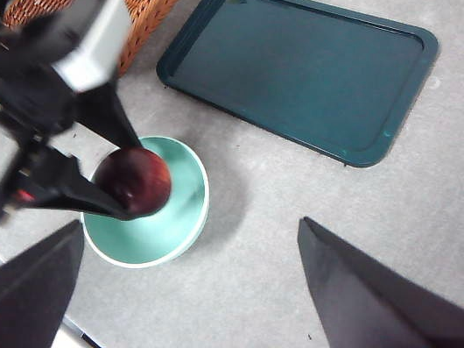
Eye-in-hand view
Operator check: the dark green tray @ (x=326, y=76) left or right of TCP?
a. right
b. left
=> a
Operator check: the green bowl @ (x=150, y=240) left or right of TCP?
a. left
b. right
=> a
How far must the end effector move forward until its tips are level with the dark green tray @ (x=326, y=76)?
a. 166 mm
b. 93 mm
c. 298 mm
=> c
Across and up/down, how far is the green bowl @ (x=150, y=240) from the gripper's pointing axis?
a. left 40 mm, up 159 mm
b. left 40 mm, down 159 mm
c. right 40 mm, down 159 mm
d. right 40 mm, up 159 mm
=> b
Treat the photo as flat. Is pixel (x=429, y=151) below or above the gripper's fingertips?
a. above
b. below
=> a
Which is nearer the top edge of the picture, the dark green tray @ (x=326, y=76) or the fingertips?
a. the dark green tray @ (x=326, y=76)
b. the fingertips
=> a
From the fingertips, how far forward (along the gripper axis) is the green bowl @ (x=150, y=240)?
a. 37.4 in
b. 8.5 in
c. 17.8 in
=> b
